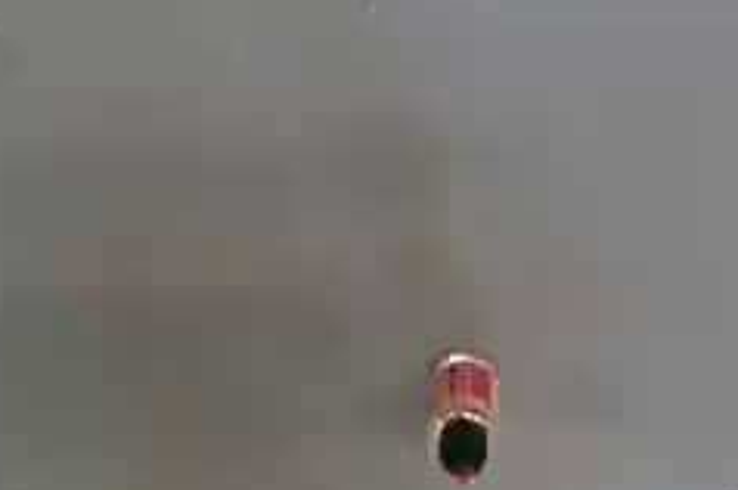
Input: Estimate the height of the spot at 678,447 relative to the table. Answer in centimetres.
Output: 0.0
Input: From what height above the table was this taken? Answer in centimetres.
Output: 61.8
